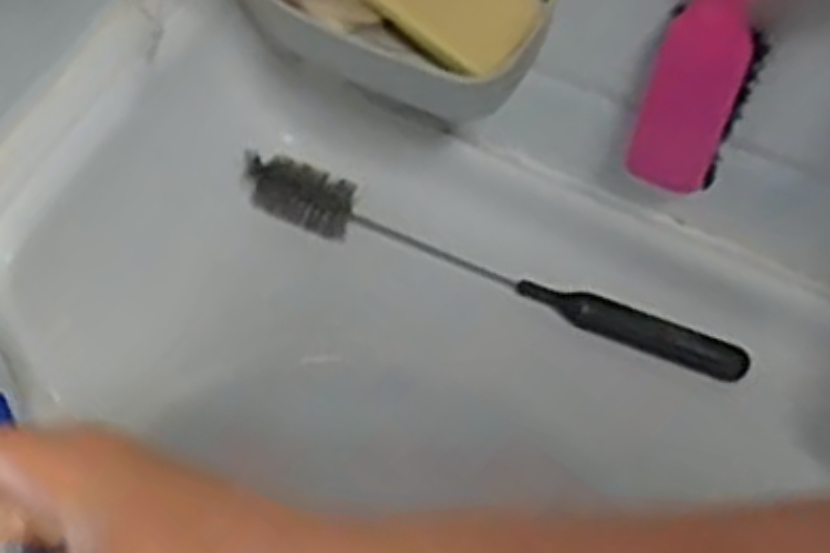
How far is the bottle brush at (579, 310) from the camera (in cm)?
74.8
